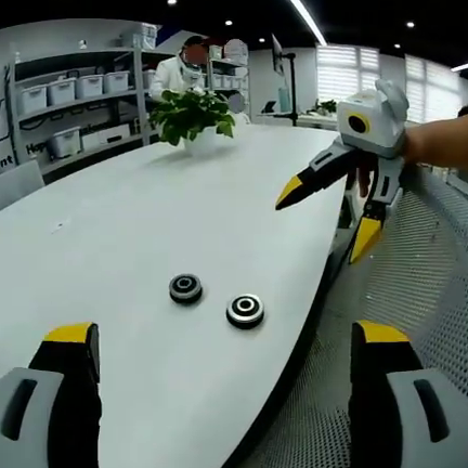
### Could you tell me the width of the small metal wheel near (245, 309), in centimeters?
4.2 cm

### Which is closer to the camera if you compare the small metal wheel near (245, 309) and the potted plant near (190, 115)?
the small metal wheel

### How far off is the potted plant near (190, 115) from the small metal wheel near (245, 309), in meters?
0.801 m

